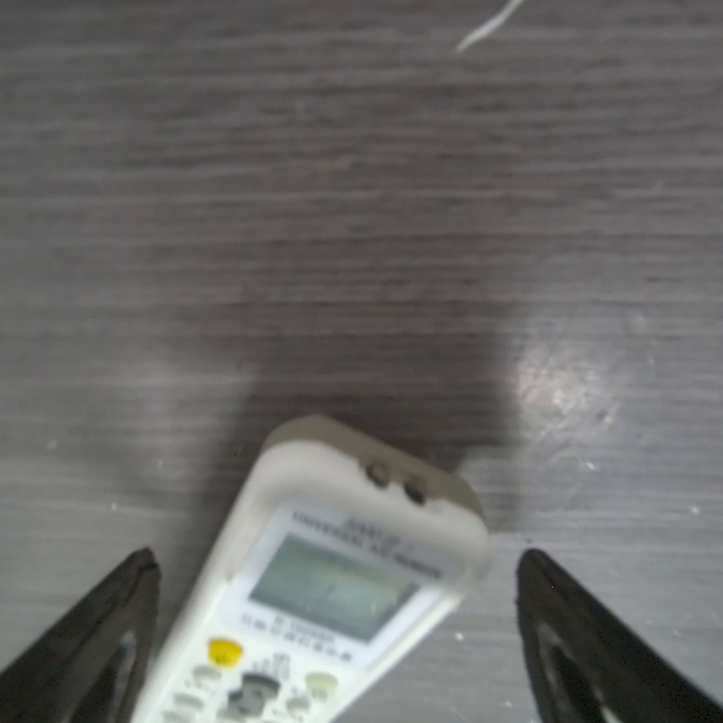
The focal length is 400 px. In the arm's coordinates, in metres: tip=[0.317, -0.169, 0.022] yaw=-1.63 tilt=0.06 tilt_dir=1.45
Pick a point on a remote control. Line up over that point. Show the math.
Remote control: at (322, 594)
Going straight down, the gripper lands at: (329, 579)
Offset right in the picture ≈ 0.000 m
Offset up in the picture ≈ 0.007 m, after correcting for the viewing angle (in raw pixels, the point is below the landing spot)
Picture right, in the arm's axes = (cos(yaw), sin(yaw)) = (cos(-1.63), sin(-1.63)) = (-0.059, -0.998)
Picture up, in the arm's axes = (-sin(yaw), cos(yaw)) = (0.998, -0.059)
Move = offset right * picture right + offset up * picture up = 0.000 * (-0.059, -0.998) + 0.007 * (0.998, -0.059) = (0.007, 0.000) m
Goal = tip + move = (0.317, -0.169) + (0.007, 0.000) = (0.324, -0.169) m
Length of the move = sqrt(0.007^2 + 0.000^2) = 0.007 m
Lined up already (within 0.02 m)? 0.007 < 0.02, so yes
